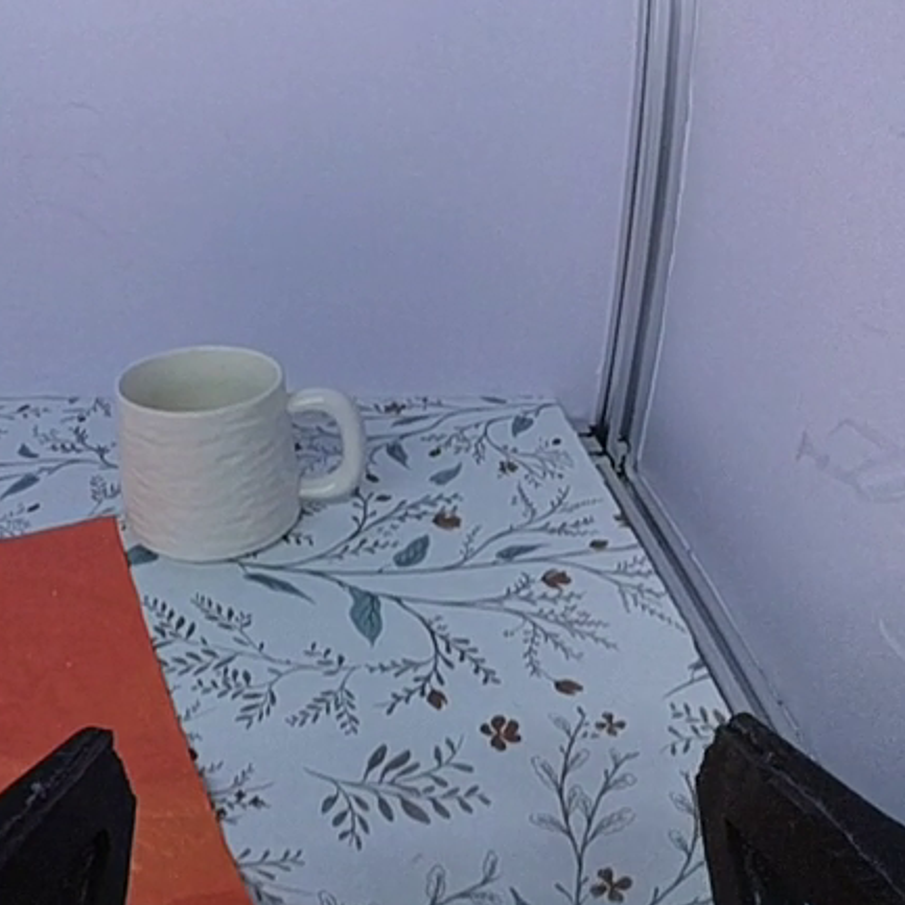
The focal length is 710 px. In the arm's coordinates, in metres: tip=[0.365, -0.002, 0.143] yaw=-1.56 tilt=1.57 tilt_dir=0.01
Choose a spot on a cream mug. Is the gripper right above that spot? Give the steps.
Cream mug: pixel (210, 448)
Going straight down, the gripper lands: below the picture
Error right in the picture ≈ -0.091 m
Error up in the picture ≈ 0.225 m
Picture right, in the arm's axes = (cos(yaw), sin(yaw)) = (cos(-1.56), sin(-1.56)) = (0.011, -1.000)
Picture up, in the arm's axes = (-sin(yaw), cos(yaw)) = (1.000, 0.011)
Move = error right · picture right + error up · picture up = -0.091 · (0.011, -1.000) + 0.225 · (1.000, 0.011) = (0.224, 0.093) m
Target = tip + move = (0.365, -0.002) + (0.224, 0.093) = (0.589, 0.091) m
Distance to move = √(0.224² + 0.093²) = 0.243 m
Lined up (within 0.02 m)? 0.243 ≥ 0.02, so no
